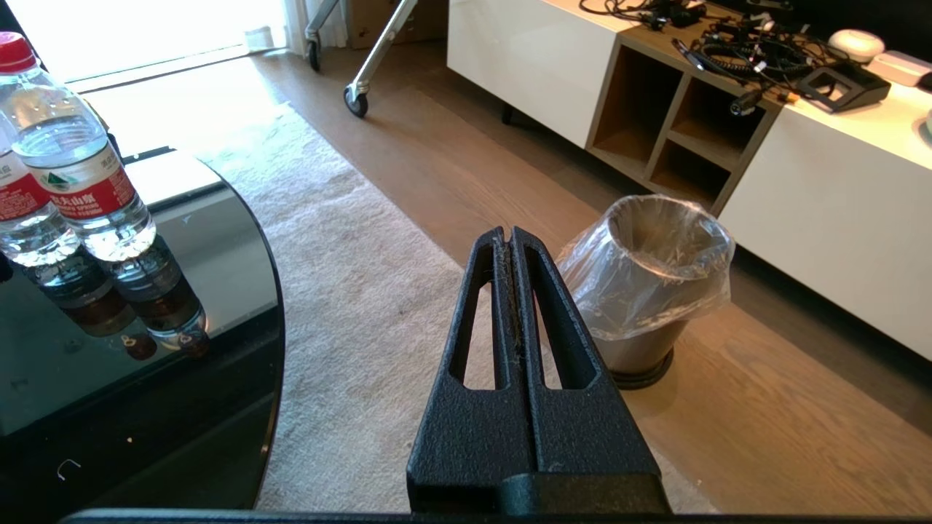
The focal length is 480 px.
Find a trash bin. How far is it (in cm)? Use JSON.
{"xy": [645, 264], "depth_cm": 70.2}
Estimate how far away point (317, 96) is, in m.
1.613
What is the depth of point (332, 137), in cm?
144.6
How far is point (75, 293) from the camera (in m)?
0.446
